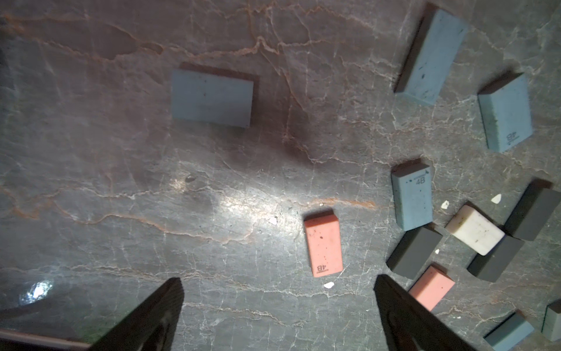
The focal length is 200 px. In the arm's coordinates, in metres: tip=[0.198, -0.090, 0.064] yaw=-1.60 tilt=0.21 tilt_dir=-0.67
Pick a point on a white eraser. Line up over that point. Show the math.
White eraser: pixel (470, 227)
Spot straight below the gripper: (268, 222)
Error right in the picture ≈ 0.165 m
Error up in the picture ≈ -0.011 m
Picture right, in the arm's axes = (cos(yaw), sin(yaw)) = (cos(-1.60), sin(-1.60)) = (-0.029, -1.000)
Picture up, in the arm's axes = (-sin(yaw), cos(yaw)) = (1.000, -0.029)
Move = error right × picture right + error up × picture up = 0.165 × (-0.029, -1.000) + (-0.011) × (1.000, -0.029) = (-0.016, -0.165) m
Target = tip + move = (0.198, -0.090) + (-0.016, -0.165) = (0.182, -0.255) m
Distance to move = √((-0.016)² + (-0.165)²) = 0.166 m
Already lined up (within 0.02 m)? 0.166 ≥ 0.02, so no
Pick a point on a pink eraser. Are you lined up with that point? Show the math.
Pink eraser: pixel (322, 228)
Spot straight below the gripper: (268, 222)
Error right in the picture ≈ 0.039 m
Error up in the picture ≈ -0.003 m
Picture right, in the arm's axes = (cos(yaw), sin(yaw)) = (cos(-1.60), sin(-1.60)) = (-0.029, -1.000)
Picture up, in the arm's axes = (-sin(yaw), cos(yaw)) = (1.000, -0.029)
Move = error right × picture right + error up × picture up = 0.039 × (-0.029, -1.000) + (-0.003) × (1.000, -0.029) = (-0.004, -0.039) m
Target = tip + move = (0.198, -0.090) + (-0.004, -0.039) = (0.194, -0.129) m
Distance to move = √((-0.004)² + (-0.039)²) = 0.039 m
Lined up (within 0.02 m)? 0.039 ≥ 0.02, so no
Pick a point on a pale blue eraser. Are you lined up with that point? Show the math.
Pale blue eraser: pixel (412, 183)
Spot straight below the gripper: (268, 222)
Error right in the picture ≈ 0.103 m
Error up in the picture ≈ 0.028 m
Picture right, in the arm's axes = (cos(yaw), sin(yaw)) = (cos(-1.60), sin(-1.60)) = (-0.029, -1.000)
Picture up, in the arm's axes = (-sin(yaw), cos(yaw)) = (1.000, -0.029)
Move = error right × picture right + error up × picture up = 0.103 × (-0.029, -1.000) + 0.028 × (1.000, -0.029) = (0.025, -0.104) m
Target = tip + move = (0.198, -0.090) + (0.025, -0.104) = (0.223, -0.194) m
Distance to move = √(0.025² + (-0.104)²) = 0.107 m
Lined up (within 0.02 m)? 0.107 ≥ 0.02, so no
